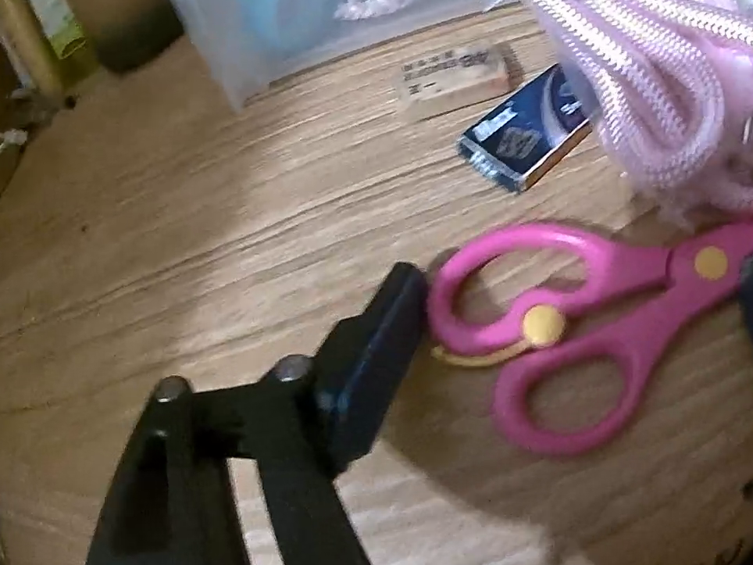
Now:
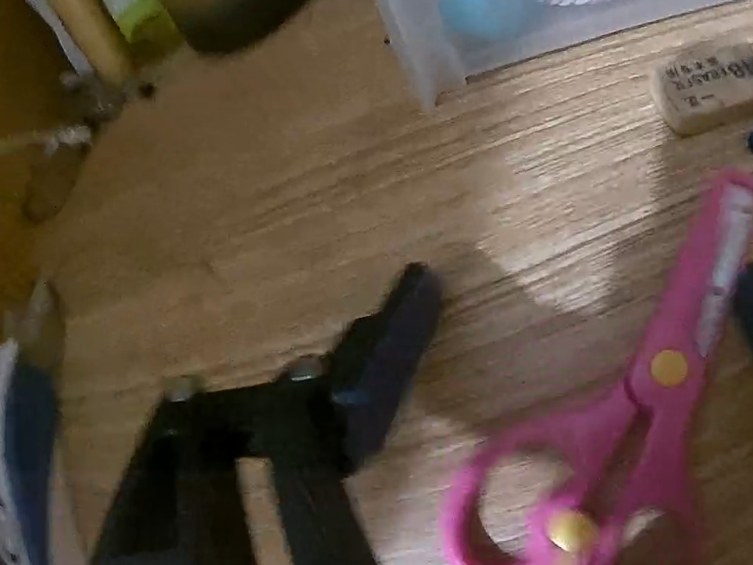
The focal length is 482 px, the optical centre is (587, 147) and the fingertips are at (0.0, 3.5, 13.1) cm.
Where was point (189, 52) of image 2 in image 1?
[103, 70]
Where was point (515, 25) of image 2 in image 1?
[308, 39]
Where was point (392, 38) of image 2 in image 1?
[202, 55]
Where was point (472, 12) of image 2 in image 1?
[265, 30]
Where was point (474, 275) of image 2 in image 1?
[226, 235]
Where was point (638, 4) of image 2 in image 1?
[420, 14]
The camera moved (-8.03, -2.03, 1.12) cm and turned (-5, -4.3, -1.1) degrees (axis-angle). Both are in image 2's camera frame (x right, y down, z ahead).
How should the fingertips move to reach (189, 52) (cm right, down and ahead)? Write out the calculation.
Same point in image 1: (103, 70)
Lens distortion: too large to triangulate
Depth: about 19.4 cm
Right of the camera: about -22.0 cm
Down from the camera: about -5.2 cm
From the fingertips = (right, down, depth) - fingertips = (-22.0, -5.2, 19.4) - (0.0, 3.5, 13.1) = (-22.0, -8.7, 6.3) cm
Between the fingers? no
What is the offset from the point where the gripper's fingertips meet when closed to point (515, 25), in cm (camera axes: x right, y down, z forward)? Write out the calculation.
Same point in image 1: (308, 39)
Lens distortion: too large to triangulate
Depth: about 15.7 cm
Right of the camera = (x - centre x) * depth / focal length = (515 - 587) * 15.7 / 482 = -2.3 cm
Down from the camera = (y - centre y) * depth / focal length = (25 - 147) * 15.7 / 482 = -4.0 cm
From the fingertips = (right, down, depth) - fingertips = (-2.3, -4.0, 15.7) - (0.0, 3.5, 13.1) = (-2.3, -7.5, 2.6) cm
Between the fingers? no
